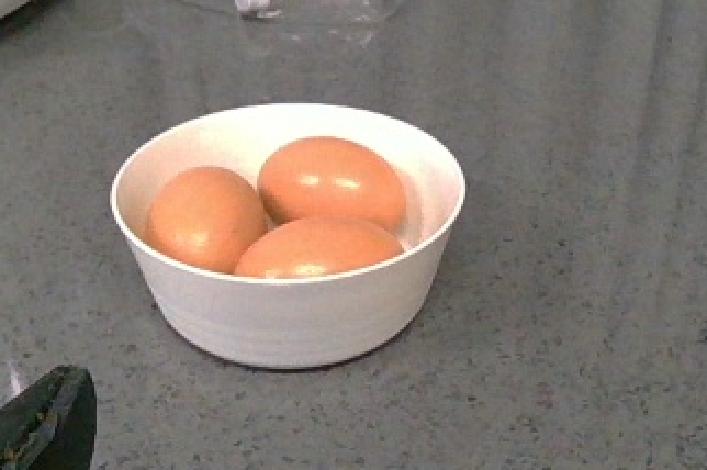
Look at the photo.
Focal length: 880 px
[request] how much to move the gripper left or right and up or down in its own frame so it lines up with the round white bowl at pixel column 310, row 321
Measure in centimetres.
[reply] Left: 2.4 cm and down: 9.4 cm.
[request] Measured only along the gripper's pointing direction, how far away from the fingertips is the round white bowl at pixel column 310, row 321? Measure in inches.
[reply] 5.3 in.
